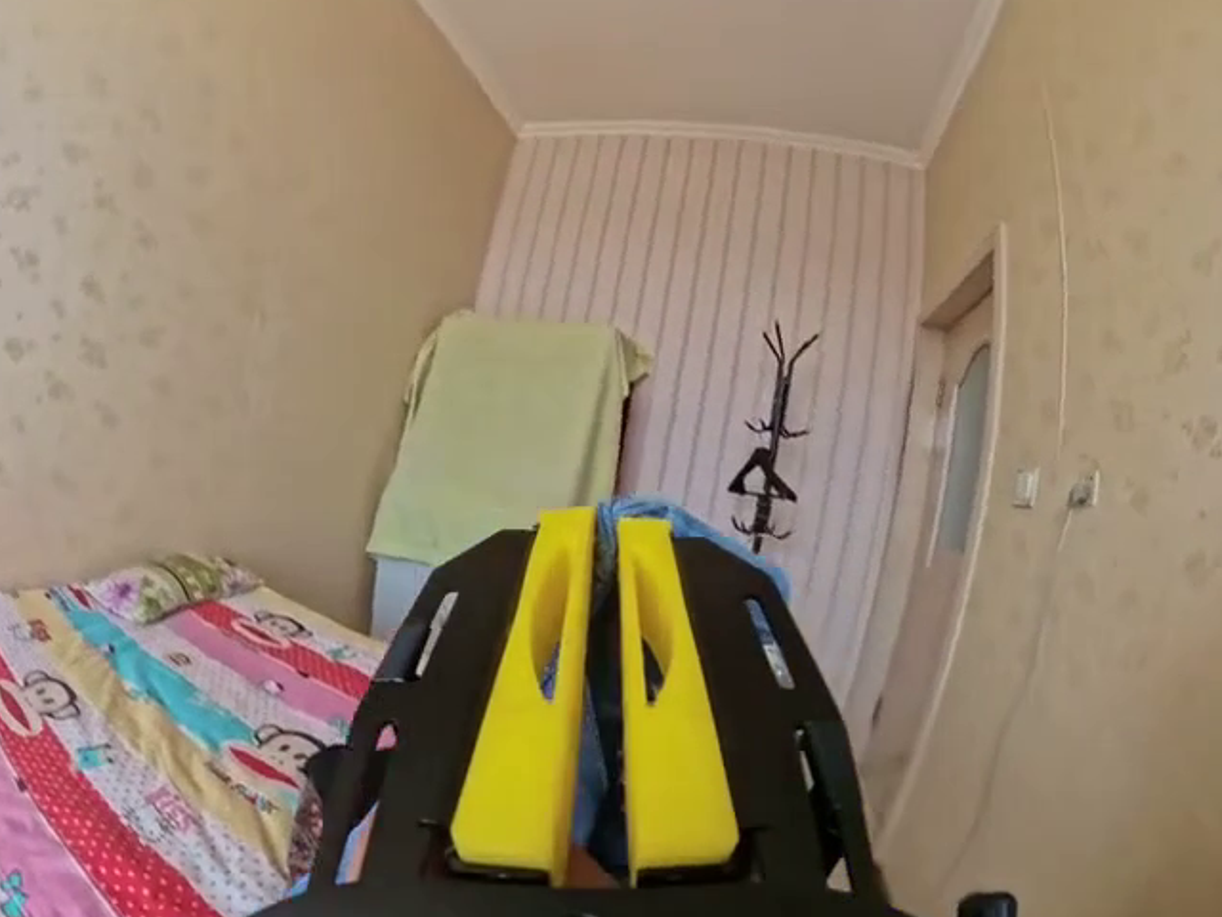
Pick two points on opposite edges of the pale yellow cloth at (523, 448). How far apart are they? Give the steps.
Real size ≈ 99.9 cm
Endpoints: (407, 419), (616, 472)
Apparent size = √((616 - 407)² + (472 - 419)²) = 216 px
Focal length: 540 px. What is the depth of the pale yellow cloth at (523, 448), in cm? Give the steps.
Depth = focal length · real size / apparent size = 540 · 99.9 / 216 = 249.8 cm
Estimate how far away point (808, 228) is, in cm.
235.5
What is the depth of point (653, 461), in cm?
256.3
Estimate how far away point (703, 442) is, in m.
2.511
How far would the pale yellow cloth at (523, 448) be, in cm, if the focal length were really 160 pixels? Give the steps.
Depth = focal length · real size / apparent size = 160 · 99.9 / 216 = 74.0 cm
